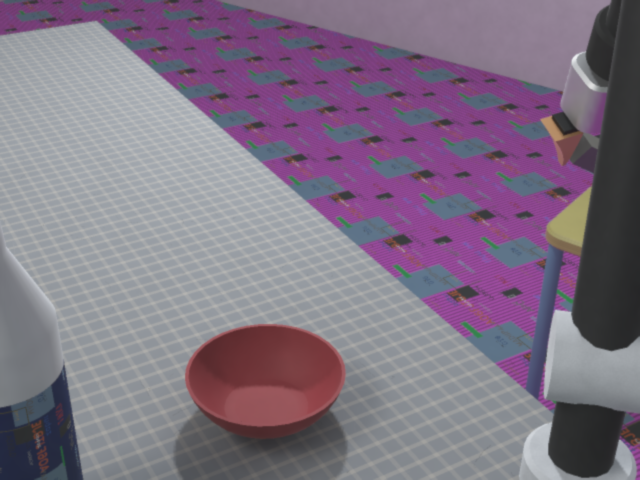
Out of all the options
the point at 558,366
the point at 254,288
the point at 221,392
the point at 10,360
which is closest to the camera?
the point at 10,360

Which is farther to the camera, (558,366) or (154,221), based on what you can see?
(154,221)

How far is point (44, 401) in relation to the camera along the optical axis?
585 mm

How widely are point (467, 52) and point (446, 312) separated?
1.675 meters

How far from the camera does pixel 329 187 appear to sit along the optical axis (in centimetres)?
276.9

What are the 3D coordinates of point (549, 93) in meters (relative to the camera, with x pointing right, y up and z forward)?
(0.837, 0.534, 3.416)

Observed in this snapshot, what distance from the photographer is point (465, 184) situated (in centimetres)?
279.5

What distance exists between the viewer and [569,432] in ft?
2.195

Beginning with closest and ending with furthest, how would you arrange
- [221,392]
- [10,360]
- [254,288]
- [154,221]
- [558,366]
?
[10,360] < [558,366] < [221,392] < [254,288] < [154,221]

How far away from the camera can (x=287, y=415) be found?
2.562 feet

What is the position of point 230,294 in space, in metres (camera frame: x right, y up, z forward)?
(-0.090, -0.055, 0.939)

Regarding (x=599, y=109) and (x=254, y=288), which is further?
(x=254, y=288)

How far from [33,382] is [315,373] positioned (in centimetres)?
29.2

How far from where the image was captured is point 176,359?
84.9 cm

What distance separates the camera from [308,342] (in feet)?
2.682

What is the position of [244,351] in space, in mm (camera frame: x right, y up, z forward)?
(-66, -98, 823)

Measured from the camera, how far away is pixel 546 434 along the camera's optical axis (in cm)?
72.0

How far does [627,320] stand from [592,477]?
0.135 metres

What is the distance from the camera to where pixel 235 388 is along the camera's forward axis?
2.653 feet

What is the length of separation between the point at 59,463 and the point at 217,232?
1.503 ft

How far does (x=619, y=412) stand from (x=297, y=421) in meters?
0.237

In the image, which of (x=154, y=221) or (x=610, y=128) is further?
(x=154, y=221)

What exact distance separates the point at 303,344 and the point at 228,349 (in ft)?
0.215
